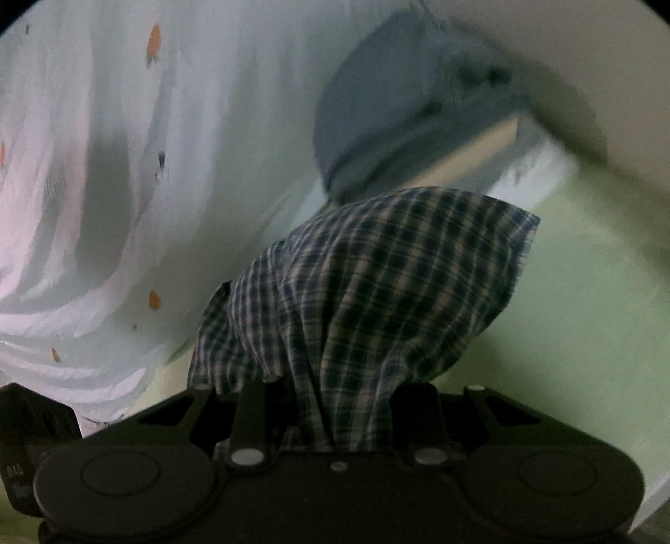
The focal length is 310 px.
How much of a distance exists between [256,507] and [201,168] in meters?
0.454

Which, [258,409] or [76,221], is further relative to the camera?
[76,221]

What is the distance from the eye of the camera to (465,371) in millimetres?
262

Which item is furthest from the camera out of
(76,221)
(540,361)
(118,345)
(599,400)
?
(118,345)

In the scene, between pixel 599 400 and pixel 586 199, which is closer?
pixel 599 400

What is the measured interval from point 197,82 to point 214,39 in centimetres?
6.6

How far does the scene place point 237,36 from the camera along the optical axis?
0.294 metres

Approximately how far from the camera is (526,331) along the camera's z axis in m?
0.244

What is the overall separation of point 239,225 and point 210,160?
13.8 cm

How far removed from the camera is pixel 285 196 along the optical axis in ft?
1.677

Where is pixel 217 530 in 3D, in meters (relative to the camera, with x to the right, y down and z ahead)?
(-0.019, 0.037, 0.035)

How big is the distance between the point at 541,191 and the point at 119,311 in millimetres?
720

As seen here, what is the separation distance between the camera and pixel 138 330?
577 mm

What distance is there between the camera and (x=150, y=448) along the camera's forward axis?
50 mm

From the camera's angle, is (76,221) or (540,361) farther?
(76,221)

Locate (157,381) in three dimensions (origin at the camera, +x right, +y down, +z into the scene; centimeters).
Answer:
(-48.3, 23.5, 69.3)

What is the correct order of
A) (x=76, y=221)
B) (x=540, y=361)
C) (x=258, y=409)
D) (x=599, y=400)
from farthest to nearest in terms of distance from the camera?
(x=76, y=221) → (x=540, y=361) → (x=599, y=400) → (x=258, y=409)

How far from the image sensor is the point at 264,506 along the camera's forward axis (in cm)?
4.1

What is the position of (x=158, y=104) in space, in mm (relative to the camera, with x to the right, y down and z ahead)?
(-257, -263, 325)

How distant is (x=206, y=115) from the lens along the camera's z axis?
1.148 feet

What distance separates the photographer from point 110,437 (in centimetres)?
5.1

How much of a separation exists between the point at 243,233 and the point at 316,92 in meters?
0.269

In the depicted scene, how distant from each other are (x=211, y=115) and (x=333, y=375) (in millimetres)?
409
